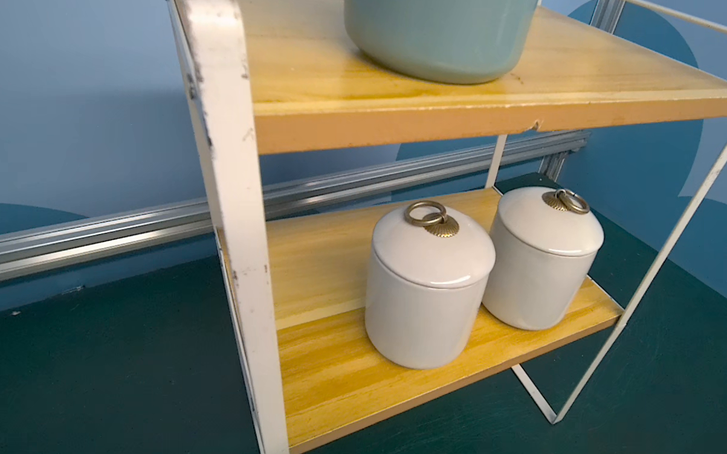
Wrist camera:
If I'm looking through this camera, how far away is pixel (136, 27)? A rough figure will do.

42 centimeters.

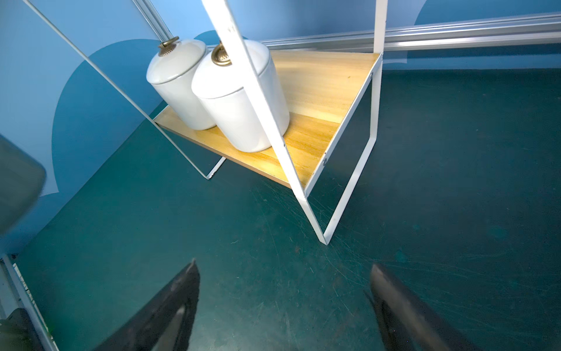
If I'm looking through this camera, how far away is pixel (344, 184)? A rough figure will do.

34 centimeters.

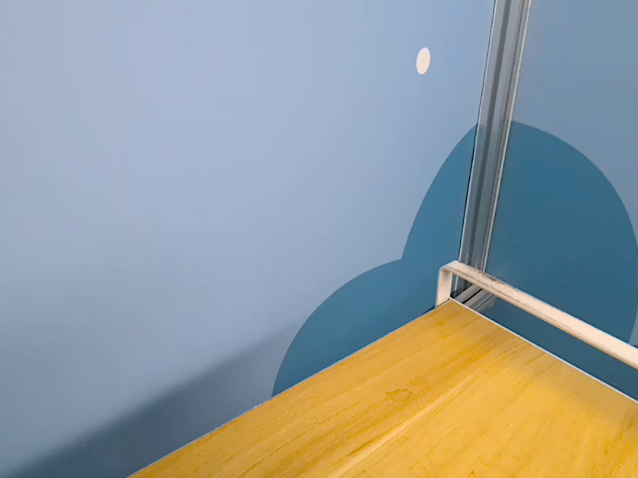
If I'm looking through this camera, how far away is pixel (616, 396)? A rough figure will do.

23 centimeters.

